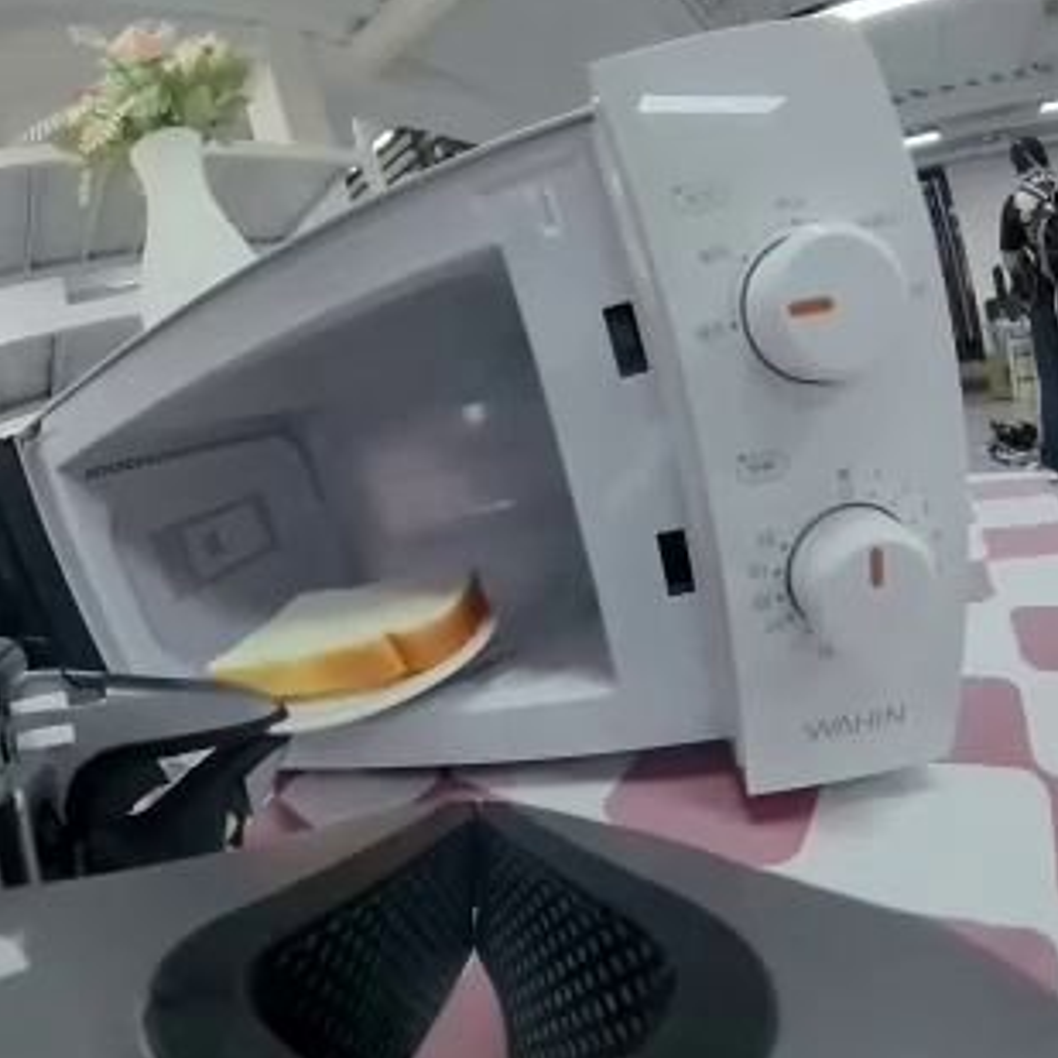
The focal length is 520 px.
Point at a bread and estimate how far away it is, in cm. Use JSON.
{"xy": [371, 635], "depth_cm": 22.8}
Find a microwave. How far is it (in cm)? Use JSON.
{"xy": [631, 368], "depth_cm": 15.9}
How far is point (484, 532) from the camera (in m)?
0.471
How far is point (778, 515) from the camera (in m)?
0.134
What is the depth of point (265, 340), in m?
0.188
